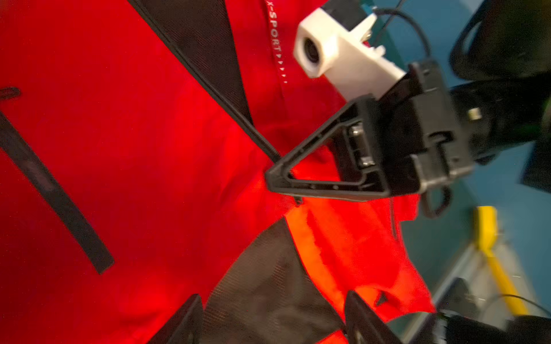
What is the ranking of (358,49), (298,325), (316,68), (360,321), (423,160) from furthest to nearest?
(298,325) → (316,68) → (358,49) → (423,160) → (360,321)

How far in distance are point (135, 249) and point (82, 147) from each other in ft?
0.32

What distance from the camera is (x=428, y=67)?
0.11 metres

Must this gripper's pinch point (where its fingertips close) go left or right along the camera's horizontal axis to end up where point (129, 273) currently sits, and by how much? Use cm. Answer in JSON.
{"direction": "left", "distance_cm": 12.1}

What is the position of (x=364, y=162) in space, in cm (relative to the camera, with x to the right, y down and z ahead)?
(6.5, -1.6, 13.4)

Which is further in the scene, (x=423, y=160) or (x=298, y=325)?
(x=298, y=325)

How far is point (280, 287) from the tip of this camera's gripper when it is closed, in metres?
0.16

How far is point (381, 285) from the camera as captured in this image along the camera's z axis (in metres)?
0.25

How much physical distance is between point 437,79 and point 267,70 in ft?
0.62

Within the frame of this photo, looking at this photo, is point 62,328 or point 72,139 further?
point 72,139

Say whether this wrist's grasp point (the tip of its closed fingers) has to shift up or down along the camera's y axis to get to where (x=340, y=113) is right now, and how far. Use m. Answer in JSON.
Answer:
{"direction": "up", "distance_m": 0.102}

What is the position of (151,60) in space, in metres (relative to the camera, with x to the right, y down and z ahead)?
(-0.117, -0.117, 0.188)

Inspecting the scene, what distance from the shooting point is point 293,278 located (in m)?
0.24

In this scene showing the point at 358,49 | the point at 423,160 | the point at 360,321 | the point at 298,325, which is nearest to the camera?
the point at 360,321

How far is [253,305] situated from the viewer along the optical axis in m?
0.22

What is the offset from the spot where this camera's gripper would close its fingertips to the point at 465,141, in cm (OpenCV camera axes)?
(10.9, -7.5, 1.4)

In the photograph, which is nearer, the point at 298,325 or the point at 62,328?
the point at 62,328

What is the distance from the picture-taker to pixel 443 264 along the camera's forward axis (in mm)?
366

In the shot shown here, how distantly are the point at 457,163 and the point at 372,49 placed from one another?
0.10 m

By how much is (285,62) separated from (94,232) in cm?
26.3

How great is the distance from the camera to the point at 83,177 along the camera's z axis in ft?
0.55

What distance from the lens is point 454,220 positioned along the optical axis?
40.2 cm

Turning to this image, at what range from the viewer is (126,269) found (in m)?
0.17

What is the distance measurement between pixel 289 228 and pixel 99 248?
0.19 metres

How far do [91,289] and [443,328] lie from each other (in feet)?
1.58

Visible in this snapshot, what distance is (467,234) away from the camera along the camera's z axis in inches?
16.20

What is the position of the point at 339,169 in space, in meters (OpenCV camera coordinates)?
(0.056, -0.013, 0.156)
